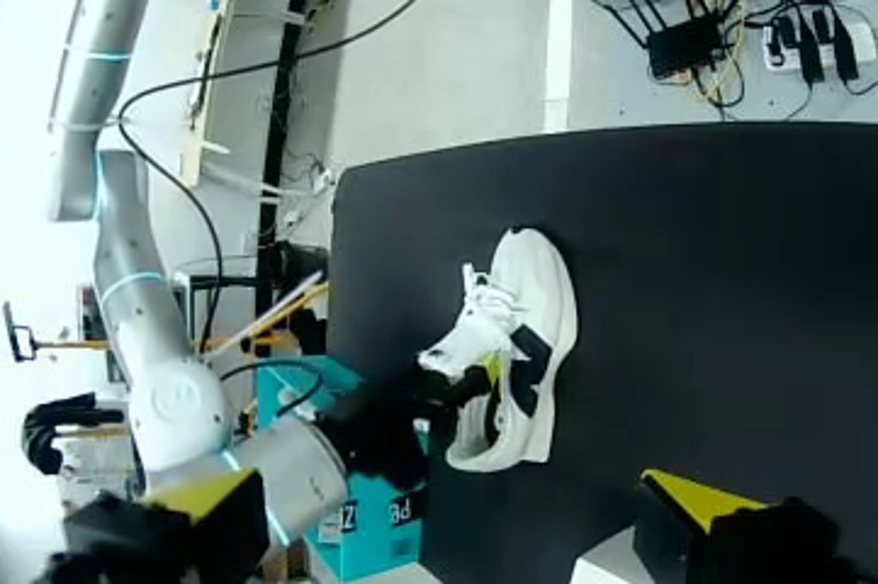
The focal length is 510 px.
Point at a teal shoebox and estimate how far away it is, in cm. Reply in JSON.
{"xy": [370, 536], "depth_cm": 75.4}
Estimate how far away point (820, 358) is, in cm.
35.5
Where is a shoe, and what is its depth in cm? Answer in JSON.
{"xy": [516, 329], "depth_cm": 56.0}
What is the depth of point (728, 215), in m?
0.428
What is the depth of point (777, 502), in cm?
37.9
